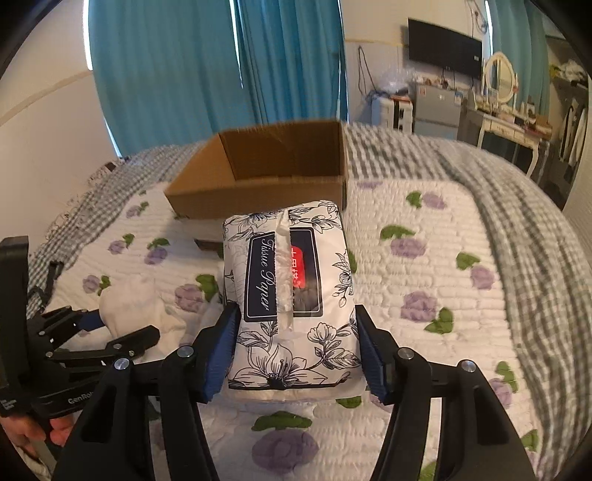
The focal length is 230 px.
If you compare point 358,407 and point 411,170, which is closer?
point 358,407

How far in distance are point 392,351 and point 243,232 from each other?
9.9 cm

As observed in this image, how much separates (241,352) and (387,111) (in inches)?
70.03

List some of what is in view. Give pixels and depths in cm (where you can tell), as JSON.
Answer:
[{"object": "floral tissue paper pack", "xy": [292, 292], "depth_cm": 10.0}, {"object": "grey checked blanket", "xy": [518, 192]}]

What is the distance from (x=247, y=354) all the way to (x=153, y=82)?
4.567 feet

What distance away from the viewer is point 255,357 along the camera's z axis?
0.089 meters

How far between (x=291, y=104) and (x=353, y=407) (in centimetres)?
230.6

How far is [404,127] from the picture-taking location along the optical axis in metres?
1.401

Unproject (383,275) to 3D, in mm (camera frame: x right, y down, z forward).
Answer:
(103, 32, 254)

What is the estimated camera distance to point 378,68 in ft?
4.630

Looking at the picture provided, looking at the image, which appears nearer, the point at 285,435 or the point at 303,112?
the point at 285,435

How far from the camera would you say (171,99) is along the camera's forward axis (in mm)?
975

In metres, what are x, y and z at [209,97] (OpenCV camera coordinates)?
(-0.615, -1.085, 1.288)

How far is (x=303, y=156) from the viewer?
376 mm

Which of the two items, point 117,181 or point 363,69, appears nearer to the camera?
point 117,181

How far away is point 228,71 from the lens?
140.5 centimetres

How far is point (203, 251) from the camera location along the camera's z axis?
1.068 ft

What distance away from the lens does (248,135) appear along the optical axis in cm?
35.5
